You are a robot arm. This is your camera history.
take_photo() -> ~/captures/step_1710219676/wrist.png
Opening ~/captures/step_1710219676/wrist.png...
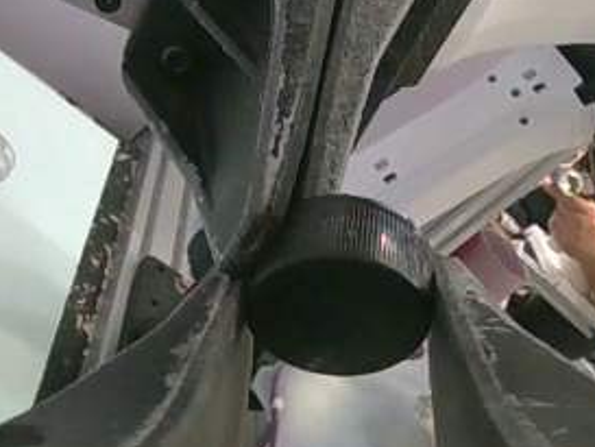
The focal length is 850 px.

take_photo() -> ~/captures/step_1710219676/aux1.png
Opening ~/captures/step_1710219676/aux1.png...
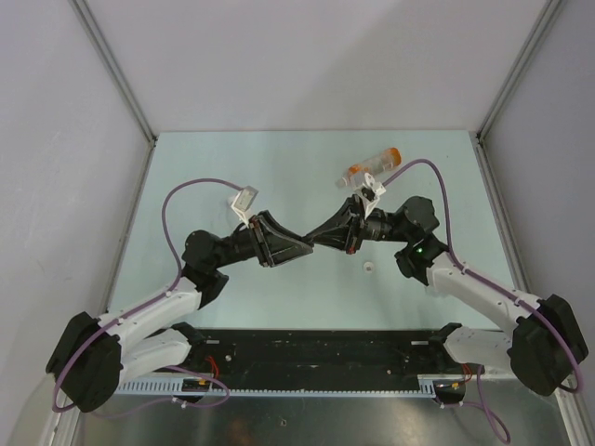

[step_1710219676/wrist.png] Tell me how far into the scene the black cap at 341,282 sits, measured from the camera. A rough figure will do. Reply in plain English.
I'd say 5 inches.
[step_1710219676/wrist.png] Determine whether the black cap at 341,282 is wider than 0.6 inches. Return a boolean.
true
